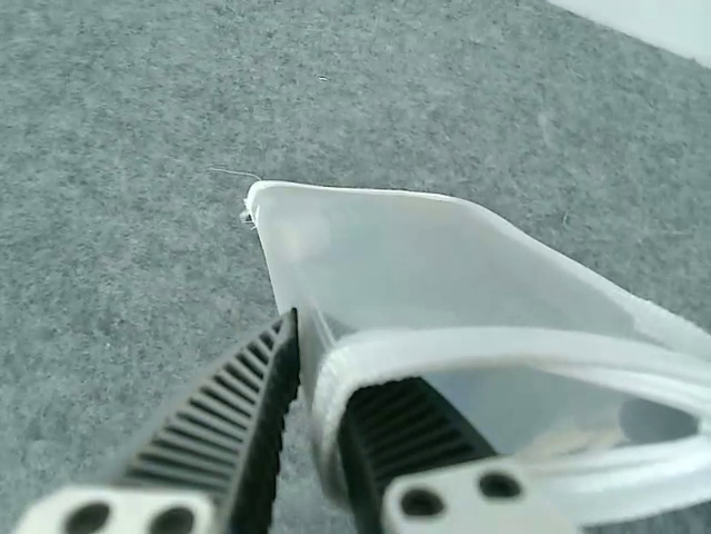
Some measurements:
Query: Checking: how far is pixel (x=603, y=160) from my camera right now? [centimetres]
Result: 39.3 centimetres
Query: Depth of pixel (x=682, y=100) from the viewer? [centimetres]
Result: 43.4 centimetres
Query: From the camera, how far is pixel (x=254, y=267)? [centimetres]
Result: 30.4 centimetres
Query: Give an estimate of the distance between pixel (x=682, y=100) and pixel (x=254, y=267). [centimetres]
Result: 39.6 centimetres
